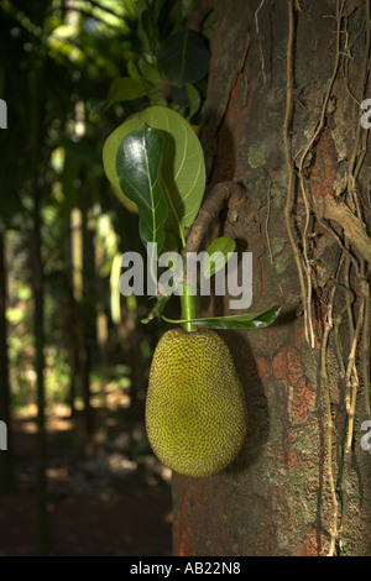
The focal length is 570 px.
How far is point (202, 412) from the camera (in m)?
0.47
